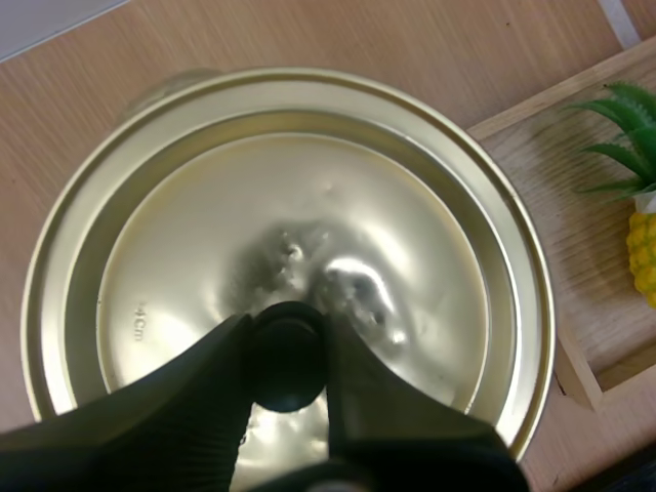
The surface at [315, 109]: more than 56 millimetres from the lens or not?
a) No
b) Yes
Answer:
b)
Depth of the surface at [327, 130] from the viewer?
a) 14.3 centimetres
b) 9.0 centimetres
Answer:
a)
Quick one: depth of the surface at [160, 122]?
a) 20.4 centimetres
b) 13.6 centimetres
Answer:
b)
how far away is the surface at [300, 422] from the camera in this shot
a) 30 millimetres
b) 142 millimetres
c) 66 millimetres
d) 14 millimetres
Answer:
b)
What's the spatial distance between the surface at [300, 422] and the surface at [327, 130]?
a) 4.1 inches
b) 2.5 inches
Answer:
a)
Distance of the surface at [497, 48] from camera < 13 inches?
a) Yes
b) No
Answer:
a)
